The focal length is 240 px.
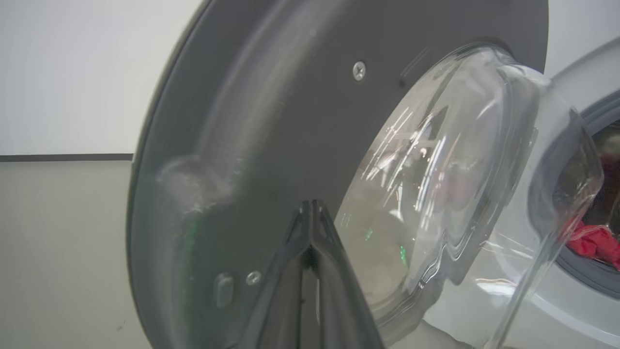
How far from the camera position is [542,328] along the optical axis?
0.43 meters

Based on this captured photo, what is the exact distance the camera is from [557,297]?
1.346 feet
